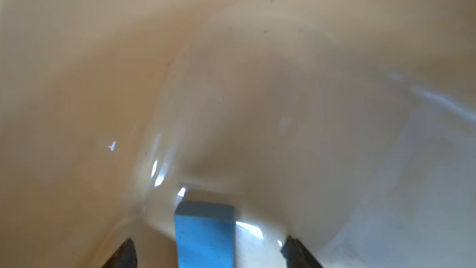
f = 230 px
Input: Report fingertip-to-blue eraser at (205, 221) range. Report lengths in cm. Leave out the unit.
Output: 1.6
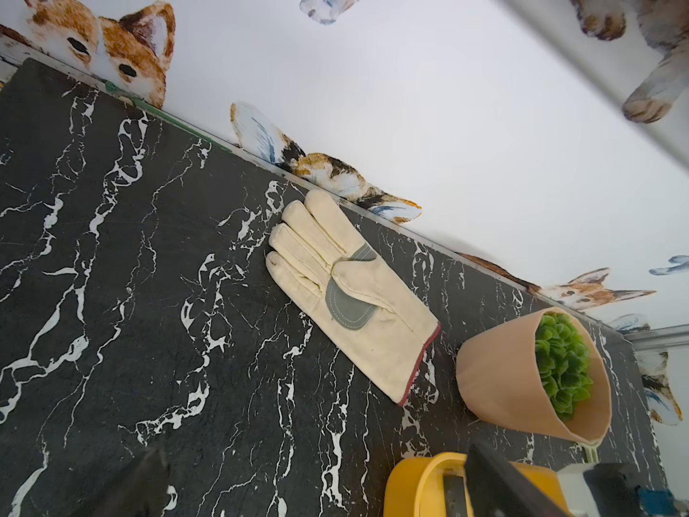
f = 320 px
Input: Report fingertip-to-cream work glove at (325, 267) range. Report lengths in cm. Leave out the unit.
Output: 29.5
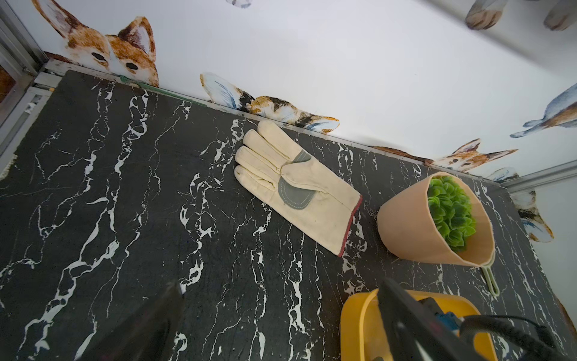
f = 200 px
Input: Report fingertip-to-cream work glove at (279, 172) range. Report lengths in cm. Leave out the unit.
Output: 27.1
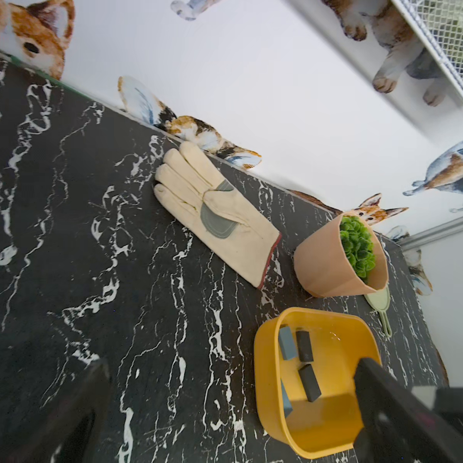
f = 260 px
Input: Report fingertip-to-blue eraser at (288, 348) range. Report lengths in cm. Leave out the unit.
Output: 35.2
